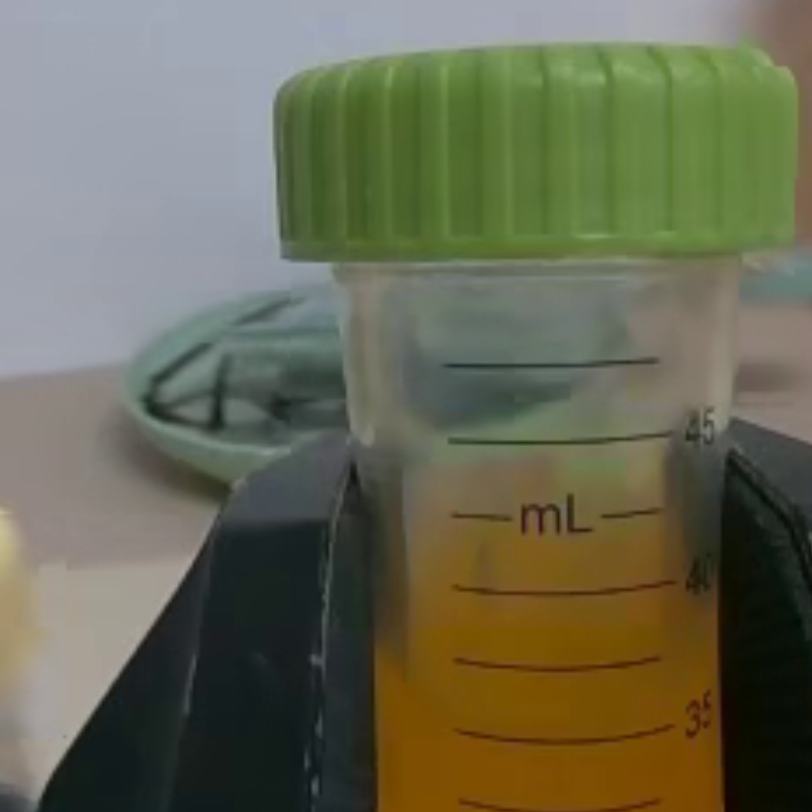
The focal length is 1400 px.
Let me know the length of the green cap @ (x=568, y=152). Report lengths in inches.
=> close to 1.3 inches
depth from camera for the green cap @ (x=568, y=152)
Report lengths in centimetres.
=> 7.9 centimetres from the camera.
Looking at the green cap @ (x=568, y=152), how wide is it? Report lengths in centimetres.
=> Maybe 1.2 centimetres.
